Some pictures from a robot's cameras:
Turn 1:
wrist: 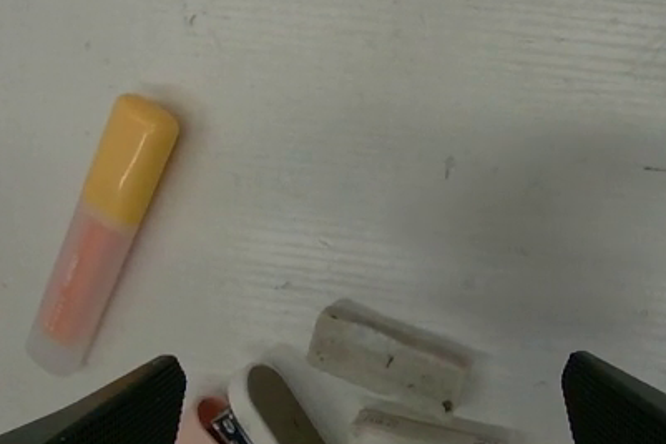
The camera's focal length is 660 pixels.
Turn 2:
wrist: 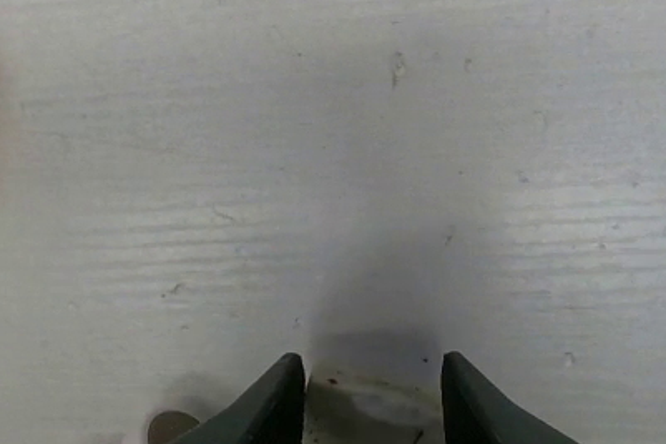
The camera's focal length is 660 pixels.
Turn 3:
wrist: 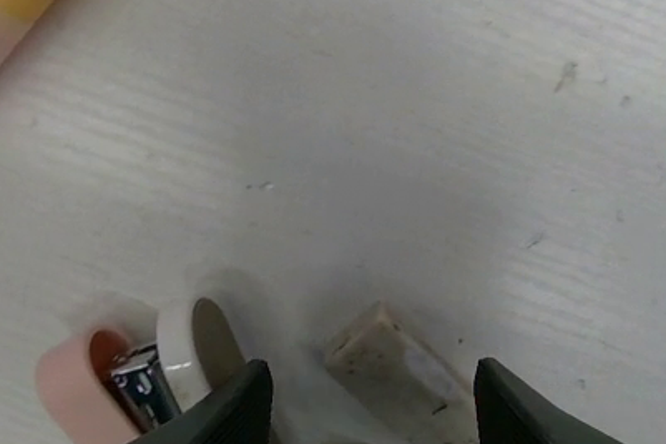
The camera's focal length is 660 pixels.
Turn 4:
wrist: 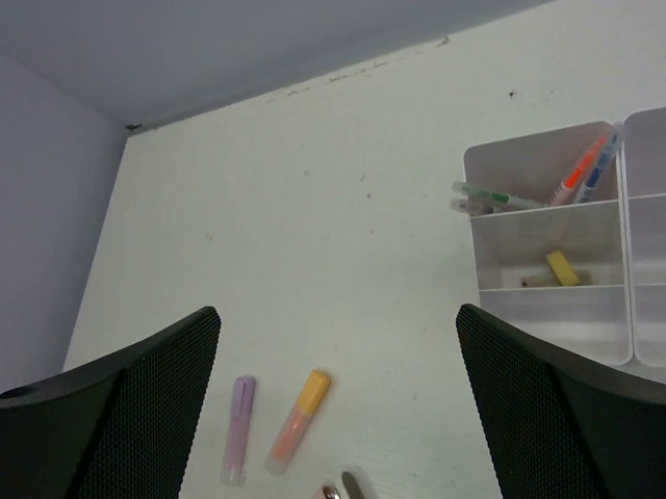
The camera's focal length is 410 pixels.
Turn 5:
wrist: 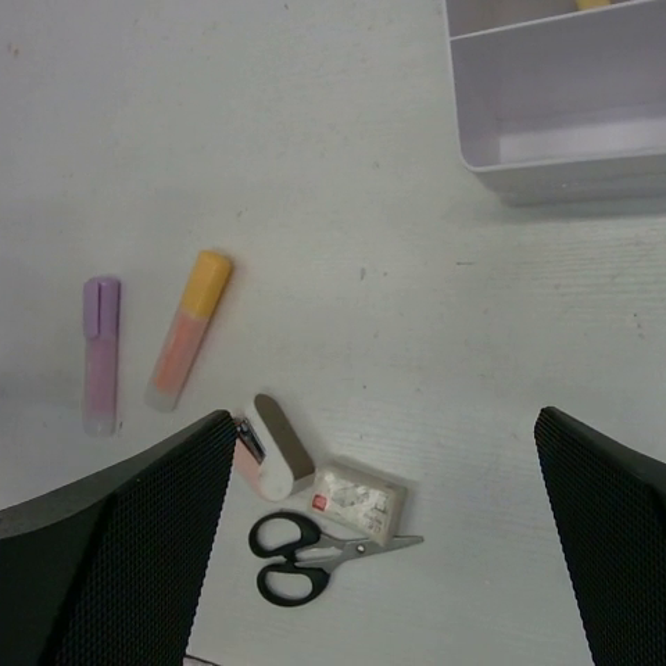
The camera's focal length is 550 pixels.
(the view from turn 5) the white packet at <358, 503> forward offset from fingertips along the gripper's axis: 5 centimetres
